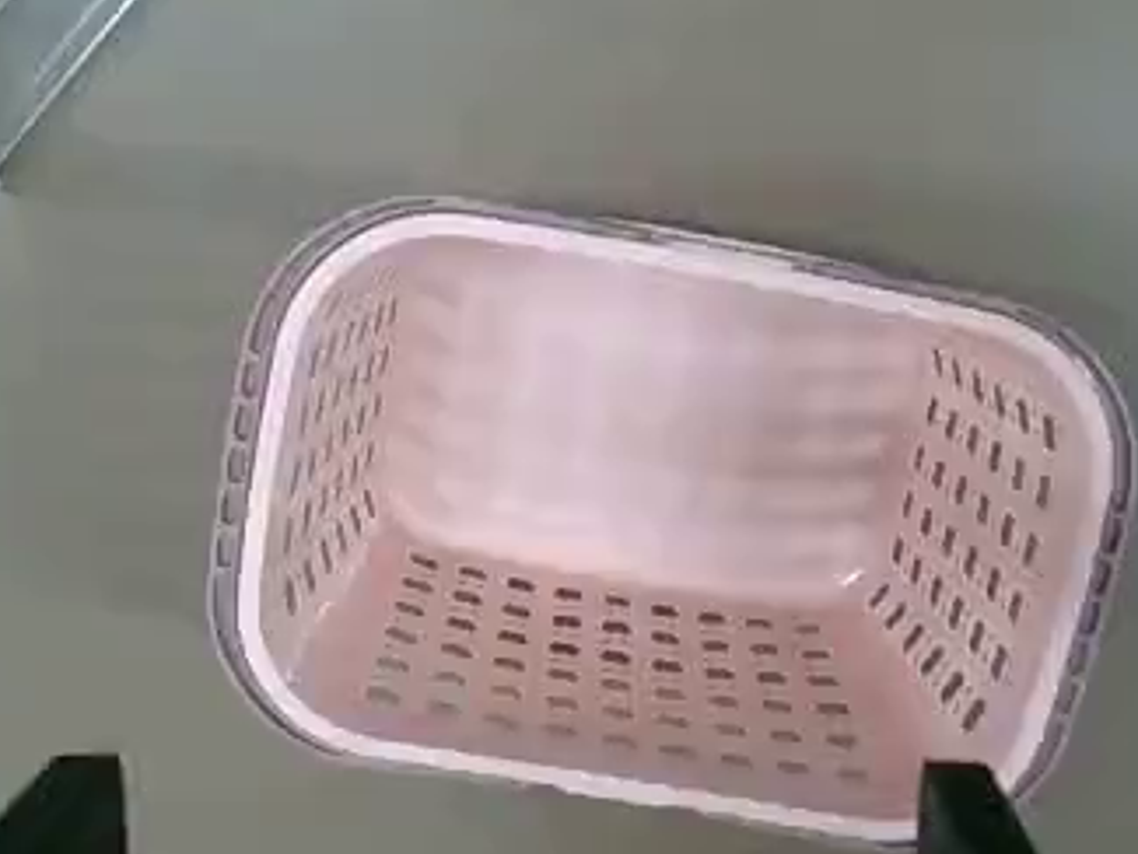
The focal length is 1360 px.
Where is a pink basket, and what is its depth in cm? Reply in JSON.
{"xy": [621, 512], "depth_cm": 62.7}
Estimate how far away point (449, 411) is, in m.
0.62
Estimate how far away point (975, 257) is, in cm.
61.6
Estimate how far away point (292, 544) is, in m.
0.49
